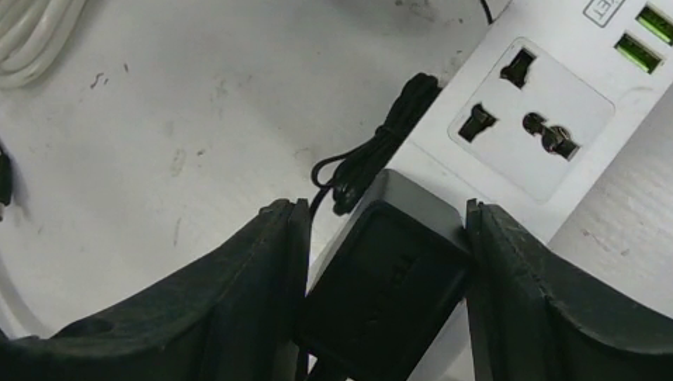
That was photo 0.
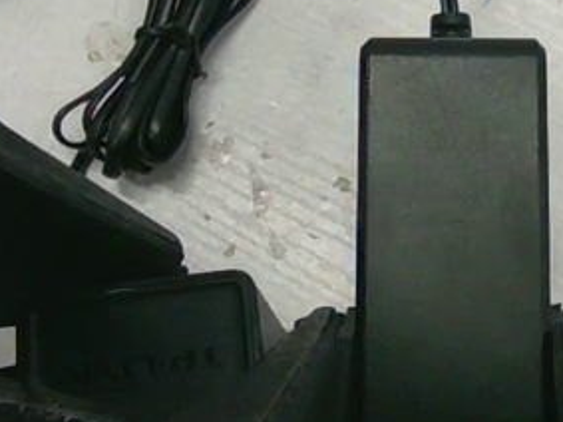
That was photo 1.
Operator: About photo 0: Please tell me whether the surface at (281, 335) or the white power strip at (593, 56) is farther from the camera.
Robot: white power strip at (593, 56)
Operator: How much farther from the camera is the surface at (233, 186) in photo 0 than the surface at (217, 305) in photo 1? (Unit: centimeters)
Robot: 13.0
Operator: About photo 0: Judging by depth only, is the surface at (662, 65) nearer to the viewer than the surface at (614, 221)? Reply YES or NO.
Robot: YES
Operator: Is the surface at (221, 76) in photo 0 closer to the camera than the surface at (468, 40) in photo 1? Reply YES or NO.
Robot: NO
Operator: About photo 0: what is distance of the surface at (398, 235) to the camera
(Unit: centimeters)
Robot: 12.3
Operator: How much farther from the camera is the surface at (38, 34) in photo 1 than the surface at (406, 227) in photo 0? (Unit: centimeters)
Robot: 11.5
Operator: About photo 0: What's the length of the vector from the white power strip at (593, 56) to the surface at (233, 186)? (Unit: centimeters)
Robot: 15.9
